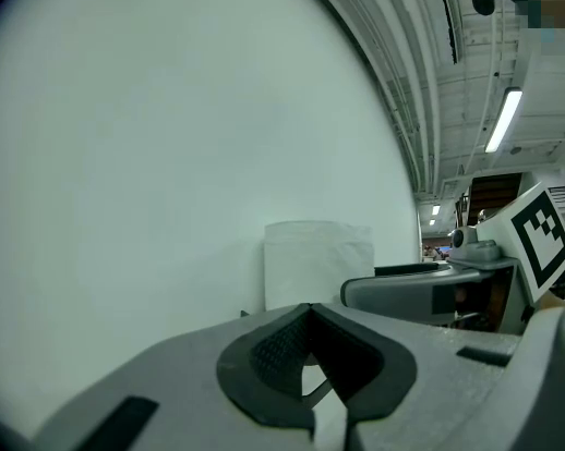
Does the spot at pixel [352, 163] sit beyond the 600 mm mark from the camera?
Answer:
No
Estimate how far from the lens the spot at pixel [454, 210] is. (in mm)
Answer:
I'd say 3217 mm.
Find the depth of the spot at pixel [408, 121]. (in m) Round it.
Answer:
That's 1.34 m.
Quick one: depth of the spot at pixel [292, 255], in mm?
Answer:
I'd say 150 mm.
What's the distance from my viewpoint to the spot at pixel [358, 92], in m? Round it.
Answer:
The depth is 0.64 m.
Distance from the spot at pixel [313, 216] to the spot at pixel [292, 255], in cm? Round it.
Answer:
That's roughly 15 cm.
